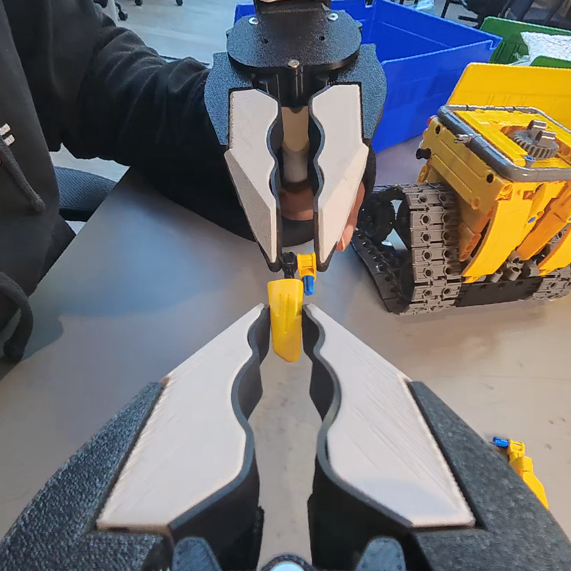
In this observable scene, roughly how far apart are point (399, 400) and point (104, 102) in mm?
385

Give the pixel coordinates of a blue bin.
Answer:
(423, 46)

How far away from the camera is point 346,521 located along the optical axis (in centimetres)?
6.6

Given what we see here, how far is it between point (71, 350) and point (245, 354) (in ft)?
0.579

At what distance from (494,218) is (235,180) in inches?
6.01

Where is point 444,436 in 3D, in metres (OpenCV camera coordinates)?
(0.034, 0.033, 0.074)

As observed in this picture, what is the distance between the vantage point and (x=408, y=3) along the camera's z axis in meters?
2.412

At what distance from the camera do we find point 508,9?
9.839 ft

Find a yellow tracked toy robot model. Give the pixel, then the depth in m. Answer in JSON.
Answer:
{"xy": [495, 208], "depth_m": 0.225}

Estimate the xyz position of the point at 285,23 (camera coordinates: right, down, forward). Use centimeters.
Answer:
(0.1, -13.9, 23.1)

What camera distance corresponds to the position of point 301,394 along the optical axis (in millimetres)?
222

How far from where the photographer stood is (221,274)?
0.973 feet

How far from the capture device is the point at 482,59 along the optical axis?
21.13 inches

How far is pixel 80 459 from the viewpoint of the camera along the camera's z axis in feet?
0.228

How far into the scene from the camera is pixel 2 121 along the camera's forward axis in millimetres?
242
